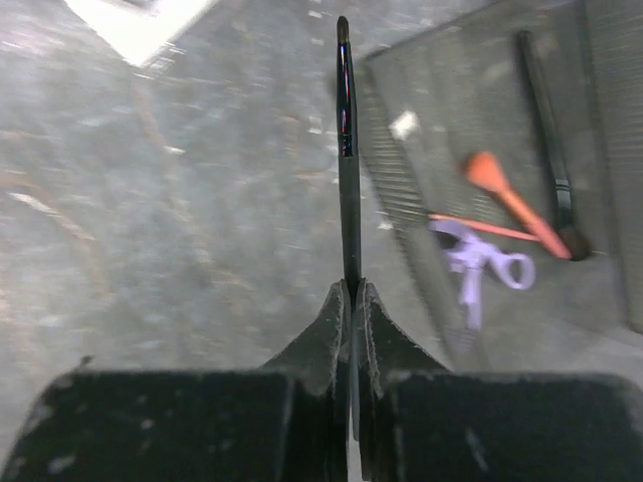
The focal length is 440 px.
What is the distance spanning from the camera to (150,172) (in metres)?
0.214

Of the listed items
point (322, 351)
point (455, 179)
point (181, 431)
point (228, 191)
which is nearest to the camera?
point (181, 431)

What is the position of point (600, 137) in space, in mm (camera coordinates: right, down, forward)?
(169, -63, 247)

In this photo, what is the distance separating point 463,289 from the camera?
28.0 centimetres

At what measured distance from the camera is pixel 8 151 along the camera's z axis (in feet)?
0.633

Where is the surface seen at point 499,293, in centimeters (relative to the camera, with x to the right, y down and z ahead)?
(13.3, 3.9, 31.3)

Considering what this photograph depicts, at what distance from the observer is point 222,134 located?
22.4 centimetres

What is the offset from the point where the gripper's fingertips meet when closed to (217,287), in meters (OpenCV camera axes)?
(-0.066, 0.007, 0.086)

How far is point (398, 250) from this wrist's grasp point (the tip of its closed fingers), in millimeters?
131

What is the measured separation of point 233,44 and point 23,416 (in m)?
0.201

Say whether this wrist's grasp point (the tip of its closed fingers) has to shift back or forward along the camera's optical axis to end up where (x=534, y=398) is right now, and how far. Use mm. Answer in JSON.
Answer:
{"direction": "back", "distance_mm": 118}

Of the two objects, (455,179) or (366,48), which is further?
(455,179)

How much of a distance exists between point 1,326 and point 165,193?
90 mm

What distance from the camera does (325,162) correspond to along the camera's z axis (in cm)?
24.6

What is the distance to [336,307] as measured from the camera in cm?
11.4

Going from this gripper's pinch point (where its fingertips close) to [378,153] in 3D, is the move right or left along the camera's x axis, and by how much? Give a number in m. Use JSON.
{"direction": "right", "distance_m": 0.022}

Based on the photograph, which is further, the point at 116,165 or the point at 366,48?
the point at 366,48

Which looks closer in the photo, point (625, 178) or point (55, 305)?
point (55, 305)

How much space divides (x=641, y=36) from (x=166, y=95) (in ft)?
0.774

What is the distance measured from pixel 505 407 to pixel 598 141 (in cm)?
27.8

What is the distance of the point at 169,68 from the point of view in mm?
210

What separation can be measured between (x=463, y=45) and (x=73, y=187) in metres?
0.233

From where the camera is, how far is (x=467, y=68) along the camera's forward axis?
0.271 m

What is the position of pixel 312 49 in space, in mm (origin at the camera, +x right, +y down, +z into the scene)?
(-4, -103, 234)

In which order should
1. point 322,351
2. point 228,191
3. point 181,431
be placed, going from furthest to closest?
point 228,191
point 322,351
point 181,431

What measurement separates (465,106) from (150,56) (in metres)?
0.185

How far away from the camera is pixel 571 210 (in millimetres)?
305
